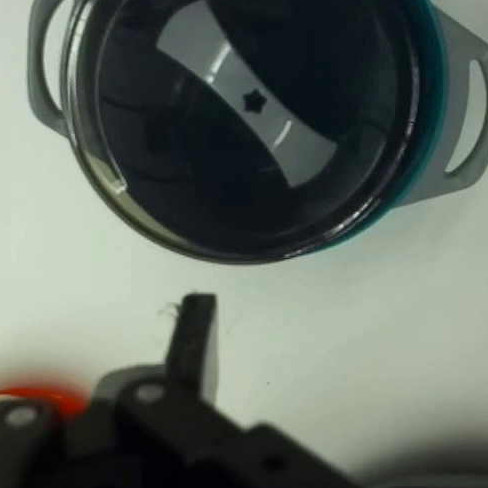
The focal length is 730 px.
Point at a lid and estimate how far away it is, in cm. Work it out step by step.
Location: (247, 85)
Edge pixels: (68, 58), (420, 94)
Apparent size = sqrt((420 - 68)^2 + (94 - 58)^2) = 354 px
Physical size: about 10.7 cm
Depth = focal length * physical size / apparent size = 730 * 10.7 / 354 = 22.1 cm
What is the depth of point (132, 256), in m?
0.338
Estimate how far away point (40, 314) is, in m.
0.348
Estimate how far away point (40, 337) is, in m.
0.352
